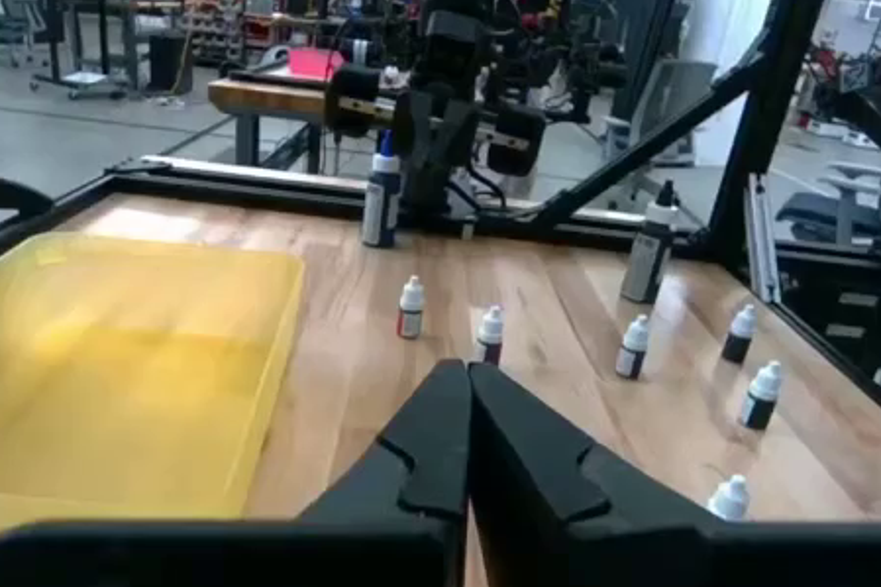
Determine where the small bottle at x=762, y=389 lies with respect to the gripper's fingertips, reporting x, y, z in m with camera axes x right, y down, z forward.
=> (0.221, 0.051, 0.313)
